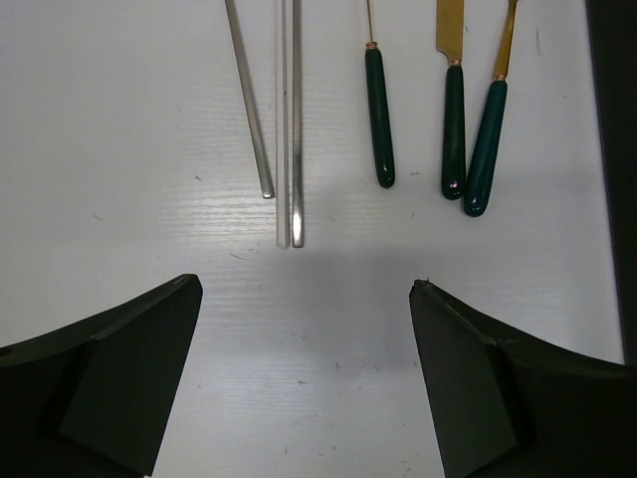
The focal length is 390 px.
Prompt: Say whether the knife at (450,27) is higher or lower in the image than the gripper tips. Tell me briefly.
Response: In the image, the knife at (450,27) appears higher than the gripper tips.

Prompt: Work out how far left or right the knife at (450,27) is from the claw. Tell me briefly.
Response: 8.7 cm right, roughly.

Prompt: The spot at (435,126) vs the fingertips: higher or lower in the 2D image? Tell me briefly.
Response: The spot at (435,126) is higher in the 2D image.

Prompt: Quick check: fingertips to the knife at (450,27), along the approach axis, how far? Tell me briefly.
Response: Something like 17.6 cm.

